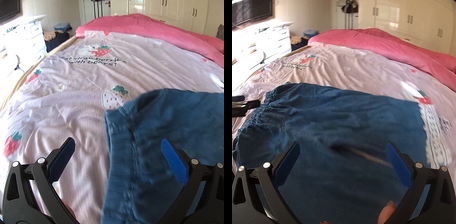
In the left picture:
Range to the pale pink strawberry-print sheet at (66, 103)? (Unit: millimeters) 217 mm
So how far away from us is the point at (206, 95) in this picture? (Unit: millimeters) 206 mm
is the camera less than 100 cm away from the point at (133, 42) yes
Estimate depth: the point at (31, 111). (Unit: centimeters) 19.5 cm
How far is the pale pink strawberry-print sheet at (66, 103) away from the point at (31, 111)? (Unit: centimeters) 9.0 cm
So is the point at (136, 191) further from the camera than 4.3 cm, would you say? yes
